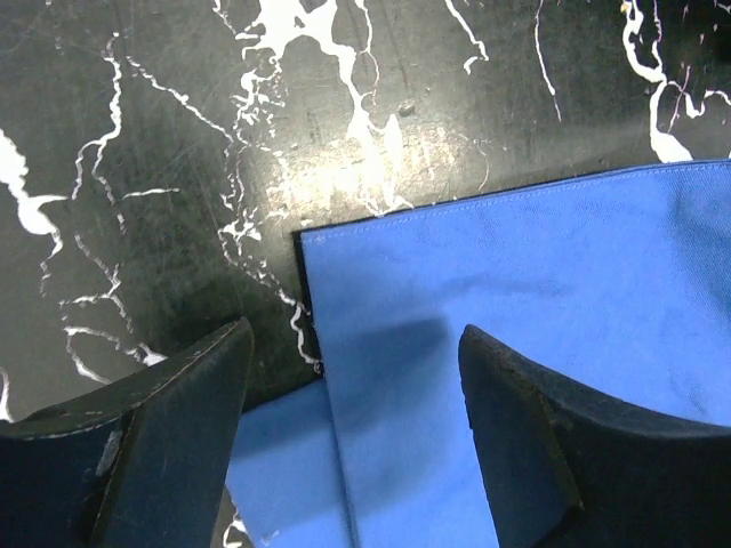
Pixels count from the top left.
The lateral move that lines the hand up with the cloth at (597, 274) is 9.6 centimetres to the right.
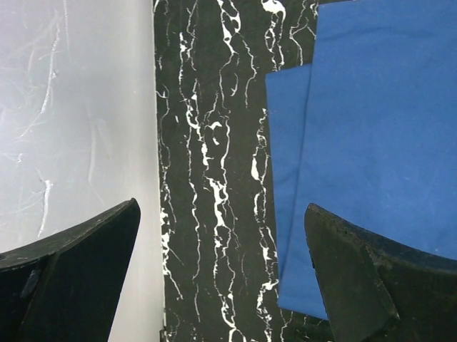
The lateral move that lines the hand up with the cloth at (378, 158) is 14.8 centimetres to the right.
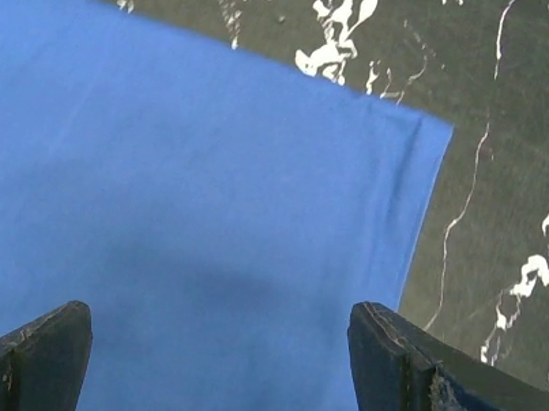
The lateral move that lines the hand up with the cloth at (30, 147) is 8.0 centimetres to the left.
